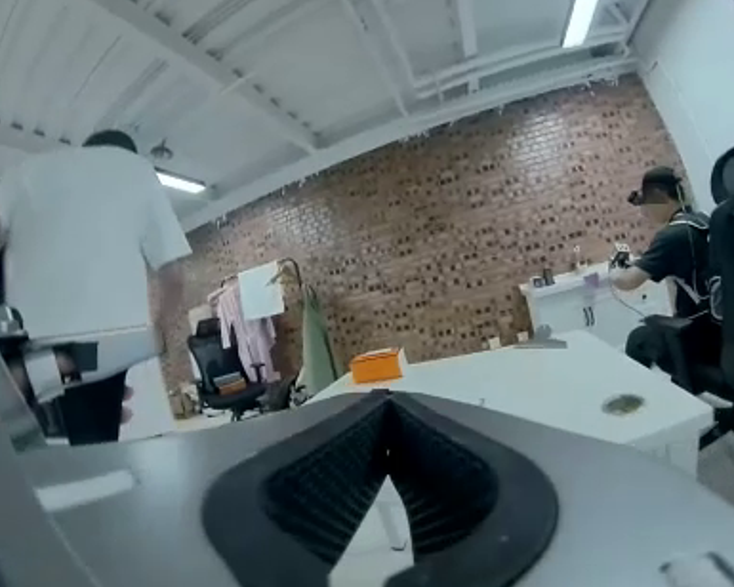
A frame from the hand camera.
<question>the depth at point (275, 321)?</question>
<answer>3.17 metres</answer>
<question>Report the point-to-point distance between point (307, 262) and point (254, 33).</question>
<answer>2.10 metres</answer>
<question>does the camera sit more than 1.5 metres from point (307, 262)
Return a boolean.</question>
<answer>True</answer>
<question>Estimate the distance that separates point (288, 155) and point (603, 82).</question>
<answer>3.37 metres</answer>
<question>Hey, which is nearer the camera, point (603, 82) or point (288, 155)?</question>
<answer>Point (603, 82)</answer>
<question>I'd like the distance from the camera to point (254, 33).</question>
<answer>1.42 metres</answer>
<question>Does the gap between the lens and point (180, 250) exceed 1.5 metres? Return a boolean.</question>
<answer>False</answer>
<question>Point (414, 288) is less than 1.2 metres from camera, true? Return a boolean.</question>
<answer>False</answer>
